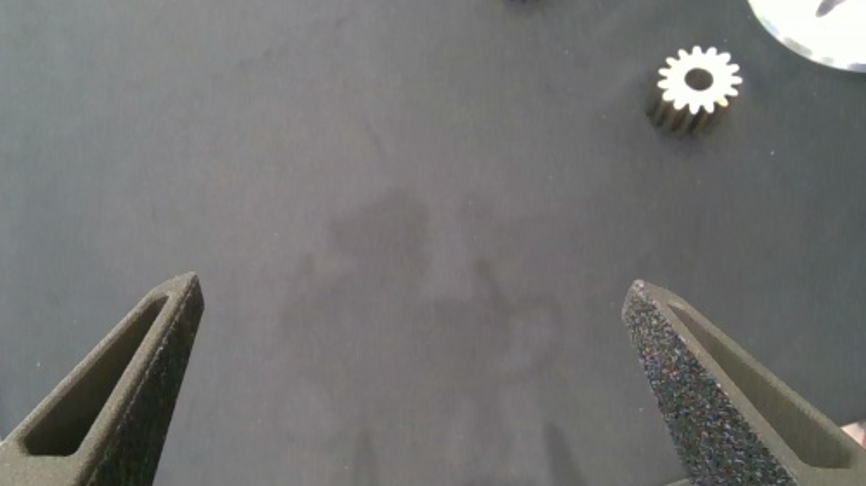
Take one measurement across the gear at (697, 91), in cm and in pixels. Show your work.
Actual size ~ 3.7 cm
Edge pixels: (658, 80), (728, 100)
Size in pixels = sqrt((728 - 658)**2 + (100 - 80)**2) = 73 px
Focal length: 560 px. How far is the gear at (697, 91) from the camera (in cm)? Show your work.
Distance = focal length * actual size / size in pixels = 560 * 3.7 / 73 = 28.4 cm
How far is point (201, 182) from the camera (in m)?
0.37
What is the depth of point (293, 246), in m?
0.35
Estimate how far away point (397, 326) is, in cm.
32.7
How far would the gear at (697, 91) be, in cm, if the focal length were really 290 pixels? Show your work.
Distance = focal length * actual size / size in pixels = 290 * 3.7 / 73 = 14.7 cm
